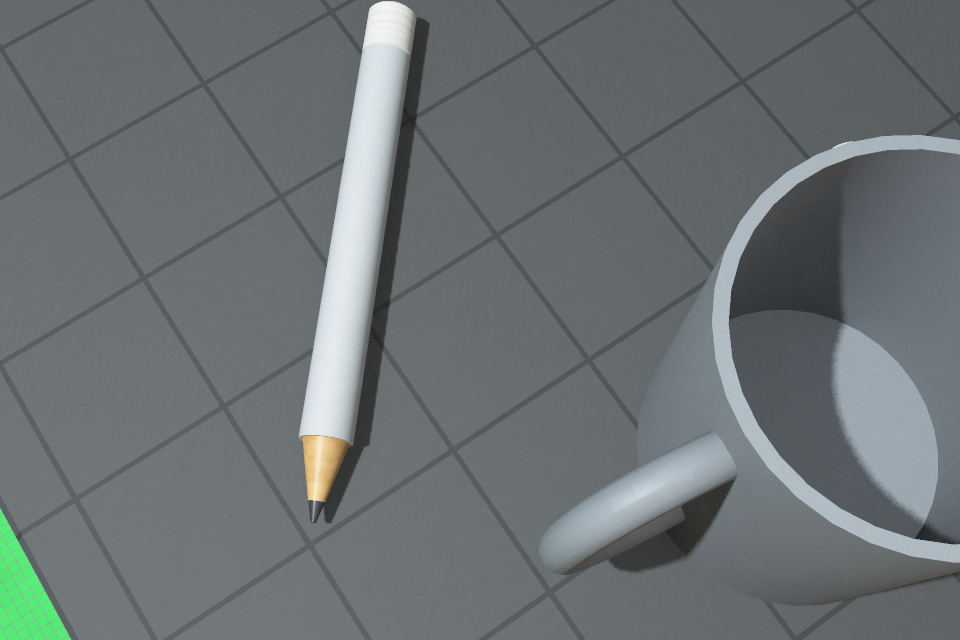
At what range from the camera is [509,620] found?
27.6cm

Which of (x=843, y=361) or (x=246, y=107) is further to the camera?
(x=246, y=107)

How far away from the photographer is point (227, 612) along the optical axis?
27.6 centimetres

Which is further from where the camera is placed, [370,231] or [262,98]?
[262,98]

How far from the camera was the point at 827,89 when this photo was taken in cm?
32.5

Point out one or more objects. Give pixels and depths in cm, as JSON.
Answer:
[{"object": "mug", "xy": [815, 387], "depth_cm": 29.2}]

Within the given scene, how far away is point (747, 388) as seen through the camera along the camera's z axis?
0.291 meters

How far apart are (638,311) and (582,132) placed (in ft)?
0.184

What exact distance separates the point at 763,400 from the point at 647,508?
0.099 meters

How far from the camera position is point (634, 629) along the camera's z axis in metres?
0.276

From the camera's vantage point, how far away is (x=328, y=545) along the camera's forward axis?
0.925 ft

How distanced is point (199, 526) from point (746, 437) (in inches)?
5.99

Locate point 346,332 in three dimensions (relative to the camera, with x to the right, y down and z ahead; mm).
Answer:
(-34, 3, 286)

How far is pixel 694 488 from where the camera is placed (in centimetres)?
20.3

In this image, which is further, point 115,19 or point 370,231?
point 115,19

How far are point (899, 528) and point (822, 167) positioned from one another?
0.379ft

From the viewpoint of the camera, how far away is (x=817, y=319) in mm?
298

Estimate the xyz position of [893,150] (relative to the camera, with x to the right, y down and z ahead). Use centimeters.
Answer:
(7.8, -3.2, 21.1)
